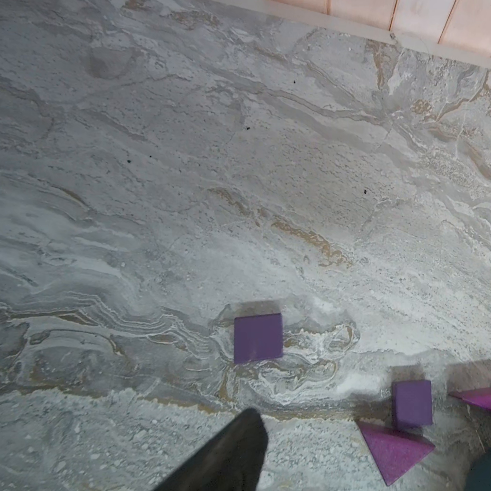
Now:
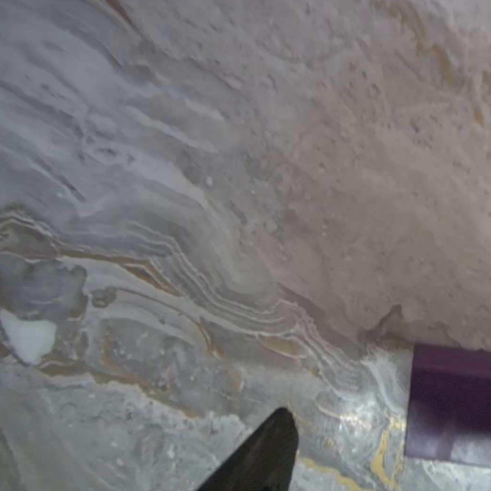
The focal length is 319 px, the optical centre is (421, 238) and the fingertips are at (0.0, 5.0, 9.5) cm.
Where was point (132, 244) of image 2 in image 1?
[67, 303]
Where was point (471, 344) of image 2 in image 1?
[266, 313]
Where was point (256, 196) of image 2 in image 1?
[150, 267]
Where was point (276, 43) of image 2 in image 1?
[163, 206]
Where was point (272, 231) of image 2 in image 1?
[159, 282]
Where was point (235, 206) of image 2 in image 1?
[137, 274]
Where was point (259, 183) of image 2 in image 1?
[152, 261]
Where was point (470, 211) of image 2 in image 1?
[258, 258]
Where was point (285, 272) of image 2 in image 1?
[166, 300]
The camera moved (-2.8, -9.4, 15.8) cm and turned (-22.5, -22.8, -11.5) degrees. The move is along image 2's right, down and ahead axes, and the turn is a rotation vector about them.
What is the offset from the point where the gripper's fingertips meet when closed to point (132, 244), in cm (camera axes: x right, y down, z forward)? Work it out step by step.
Match in image 1: (67, 303)
Lens distortion: small
Corrected for the turn = (67, 303) rotated by (22.5, 22.8, 11.5) degrees = (271, 130)
Disparity in x = 271 - 132 = 139 px
Pixels from centre = 271 - 421 = -150 px
Depth = (focal length * move right - pixels from centre * move ahead) / disparity = (319 * (-2.8) - (-150) * 15.8) / 139 = (-893.2 - (-2370)) / 139 = 1476.8 / 139 = 10.6 cm
Right of the camera = (x - centre x) * depth / focal length = (132 - 421) * 10.6 / 319 = -9.6 cm
Down from the camera = (y - centre y) * depth / focal length = (244 - 238) * 10.6 / 319 = 0.2 cm
Offset = (right, down, depth) - fingertips = (-9.6, 0.2, 10.6) - (0.0, 5.0, 9.5) = (-9.6, -4.8, 1.1) cm
Between the fingers? no
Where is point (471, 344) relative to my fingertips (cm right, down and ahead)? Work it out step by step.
Match in image 1: (266, 313)
Lens distortion: small
Corrected for the turn = (266, 313) rotated by (22.5, 22.8, 11.5) degrees = (406, 167)
Disparity in y = 167 - 344 = -177 px
Pixels from centre = 167 - 238 = -71 px
Depth = (focal length * move down - pixels from centre * move ahead) / disparity = (319 * (-9.4) - (-71) * 15.8) / (-177) = (-2998.6 - (-1121.8)) / (-177) = -1876.8 / (-177) = 10.6 cm
Right of the camera ≈ 1.6 cm
Down from the camera ≈ 3.3 cm
Offset = (right, down, depth) - fingertips = (1.6, 3.3, 10.6) - (0.0, 5.0, 9.5) = (1.6, -1.7, 1.1) cm
Between the fingers? no
